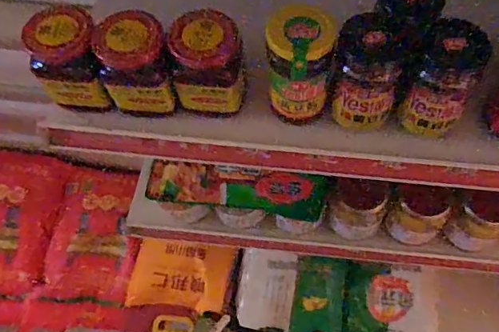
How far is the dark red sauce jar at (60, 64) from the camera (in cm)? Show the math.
Opposite edges: (51, 5), (75, 109)
Actual span: about 11.6 cm
Span in pixels = sqrt((75 - 51)^2 + (109 - 5)^2) = 107 px
Focal length: about 460 px
Depth = focal length * actual span / span in pixels = 460 * 11.6 / 107 = 49.9 cm
